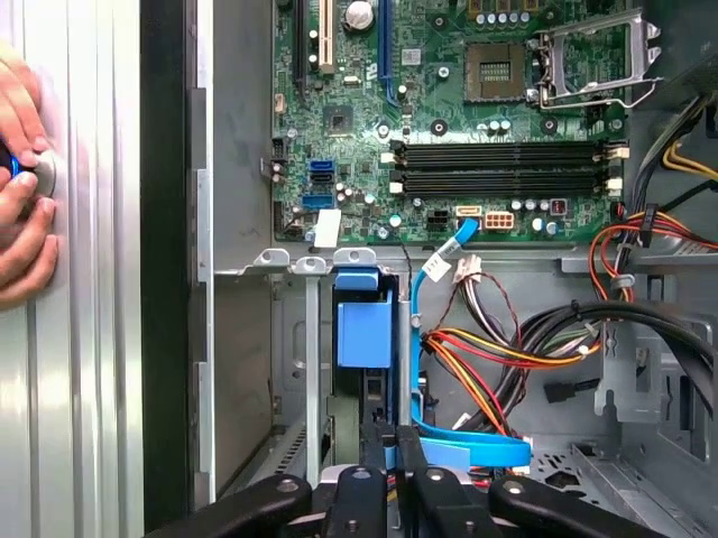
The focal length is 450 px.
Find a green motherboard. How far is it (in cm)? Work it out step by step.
Location: (460, 64)
Edges: (273, 122), (624, 122)
Span in the image = 624 - 273 = 351 px
Actual span ≈ 24.3 cm
Depth = focal length * actual span / span in the image = 450 * 24.3 / 351 = 31.2 cm
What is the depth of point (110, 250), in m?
0.358
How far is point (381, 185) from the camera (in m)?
0.316
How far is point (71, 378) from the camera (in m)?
0.363
